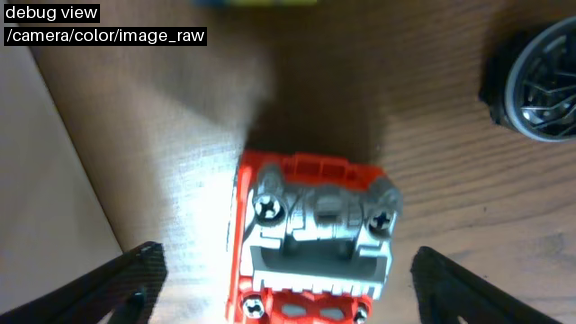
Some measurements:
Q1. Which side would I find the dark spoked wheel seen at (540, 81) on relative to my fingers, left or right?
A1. right

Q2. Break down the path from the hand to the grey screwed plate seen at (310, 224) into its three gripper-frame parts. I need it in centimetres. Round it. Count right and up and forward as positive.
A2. 1, 1, 1

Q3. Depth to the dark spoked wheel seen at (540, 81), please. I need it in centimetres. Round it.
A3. 12

